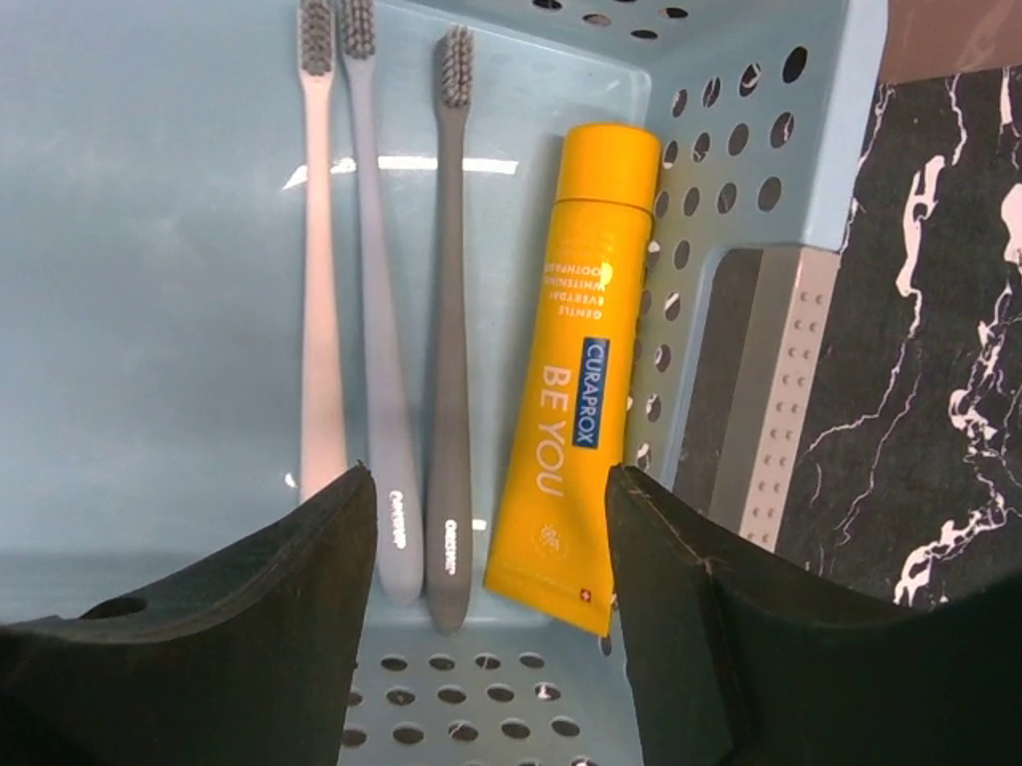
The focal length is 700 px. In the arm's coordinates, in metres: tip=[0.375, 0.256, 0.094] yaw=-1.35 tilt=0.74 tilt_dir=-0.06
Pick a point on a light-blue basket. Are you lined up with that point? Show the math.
Light-blue basket: pixel (64, 174)
Where the gripper would land, going straight down: (418, 411)
Gap right in the image ≈ -0.092 m
Gap up in the image ≈ 0.069 m
Image right, in the arm's axes = (cos(yaw), sin(yaw)) = (cos(-1.35), sin(-1.35)) = (0.219, -0.976)
Image up, in the arm's axes = (-sin(yaw), cos(yaw)) = (0.976, 0.219)
Move = gap right × image right + gap up × image up = -0.092 × (0.219, -0.976) + 0.069 × (0.976, 0.219) = (0.047, 0.105) m
Target = tip + move = (0.375, 0.256) + (0.047, 0.105) = (0.422, 0.361) m
Distance to move = √(0.047² + 0.105²) = 0.115 m
Lined up (within 0.02 m)? 0.115 ≥ 0.02, so no
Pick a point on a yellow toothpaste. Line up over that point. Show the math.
Yellow toothpaste: pixel (548, 567)
Where the gripper would land, going straight down: (418, 411)
Gap right in the image ≈ 0.037 m
Gap up in the image ≈ -0.048 m
Image right, in the arm's axes = (cos(yaw), sin(yaw)) = (cos(-1.35), sin(-1.35)) = (0.219, -0.976)
Image up, in the arm's axes = (-sin(yaw), cos(yaw)) = (0.976, 0.219)
Move = gap right × image right + gap up × image up = 0.037 × (0.219, -0.976) + (-0.048) × (0.976, 0.219) = (-0.039, -0.047) m
Target = tip + move = (0.375, 0.256) + (-0.039, -0.047) = (0.336, 0.209) m
Distance to move = √((-0.039)² + (-0.047)²) = 0.061 m
Lined up before moving (within 0.02 m)? 0.061 ≥ 0.02, so no
